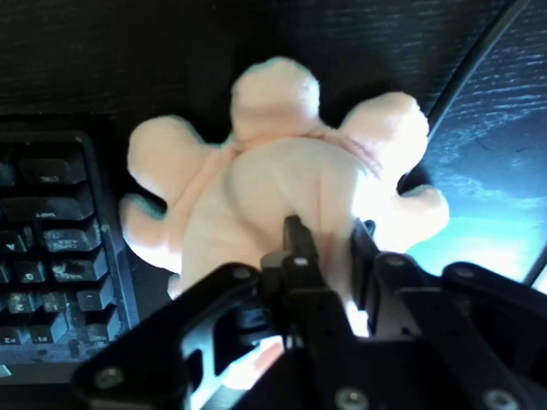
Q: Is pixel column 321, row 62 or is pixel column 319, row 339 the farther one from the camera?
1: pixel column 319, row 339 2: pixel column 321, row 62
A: 2
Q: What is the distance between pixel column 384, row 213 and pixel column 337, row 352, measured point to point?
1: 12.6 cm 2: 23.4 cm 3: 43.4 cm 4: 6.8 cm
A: 1
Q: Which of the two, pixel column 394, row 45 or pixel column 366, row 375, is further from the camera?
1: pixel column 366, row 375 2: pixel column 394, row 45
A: 2
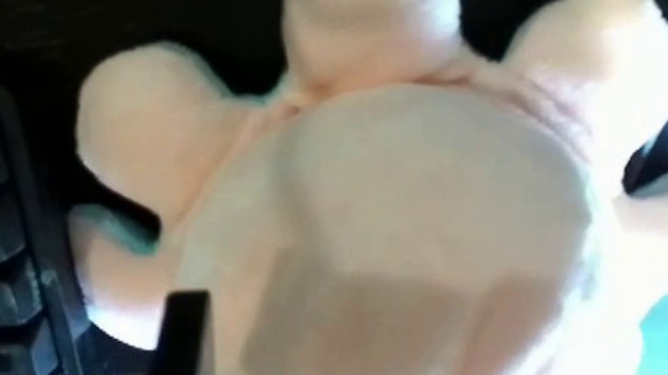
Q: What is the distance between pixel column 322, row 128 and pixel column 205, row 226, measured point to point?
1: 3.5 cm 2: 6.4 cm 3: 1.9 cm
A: 1
